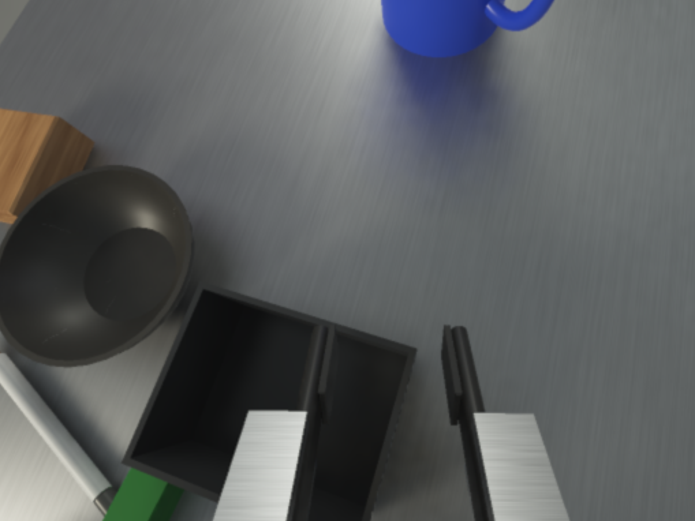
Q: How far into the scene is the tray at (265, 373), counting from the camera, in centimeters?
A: Looks like 21.3cm.
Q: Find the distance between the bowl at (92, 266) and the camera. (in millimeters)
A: Roughly 246mm.
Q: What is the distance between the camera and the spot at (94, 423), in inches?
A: It's roughly 8.8in from the lens.
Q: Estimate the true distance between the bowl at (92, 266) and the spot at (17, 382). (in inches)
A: I get 2.7in.
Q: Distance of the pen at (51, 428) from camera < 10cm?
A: No.
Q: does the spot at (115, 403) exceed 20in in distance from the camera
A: No.
